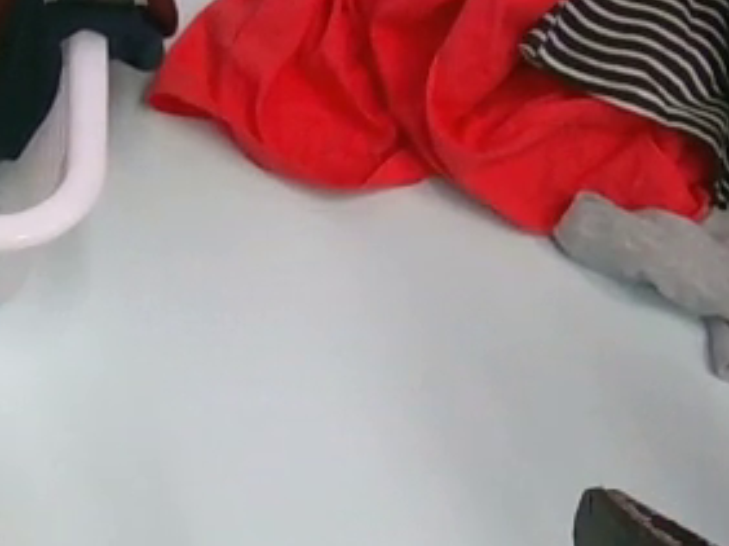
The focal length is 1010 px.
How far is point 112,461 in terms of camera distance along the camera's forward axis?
1.346 feet

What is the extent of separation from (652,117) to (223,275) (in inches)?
8.70

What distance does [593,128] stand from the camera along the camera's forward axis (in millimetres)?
510

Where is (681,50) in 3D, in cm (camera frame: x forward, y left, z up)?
(52.3, -15.4, 10.7)

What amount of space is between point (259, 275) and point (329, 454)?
95mm

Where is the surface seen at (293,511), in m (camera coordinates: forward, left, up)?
(0.417, 0.030, -0.100)

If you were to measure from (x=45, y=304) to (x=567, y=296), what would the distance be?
0.827ft

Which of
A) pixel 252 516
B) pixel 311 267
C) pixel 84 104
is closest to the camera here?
pixel 84 104

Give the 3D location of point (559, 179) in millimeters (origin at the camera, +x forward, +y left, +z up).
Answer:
(517, -96, 45)

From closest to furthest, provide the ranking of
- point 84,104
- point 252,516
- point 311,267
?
point 84,104
point 252,516
point 311,267

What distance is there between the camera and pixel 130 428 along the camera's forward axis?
421 millimetres

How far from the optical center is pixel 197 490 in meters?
0.41

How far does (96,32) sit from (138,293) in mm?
120

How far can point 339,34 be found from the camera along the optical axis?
1.777 ft

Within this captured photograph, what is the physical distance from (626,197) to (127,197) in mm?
245

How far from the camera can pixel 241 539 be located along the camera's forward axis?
1.326 ft

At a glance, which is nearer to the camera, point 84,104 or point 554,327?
point 84,104

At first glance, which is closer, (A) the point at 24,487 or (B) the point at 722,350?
(A) the point at 24,487

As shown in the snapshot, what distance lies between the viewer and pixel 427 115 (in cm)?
50.5

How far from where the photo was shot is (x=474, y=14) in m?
0.50

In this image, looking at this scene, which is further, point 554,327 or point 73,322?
point 554,327

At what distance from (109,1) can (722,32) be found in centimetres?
31.7

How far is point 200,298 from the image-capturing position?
465 mm
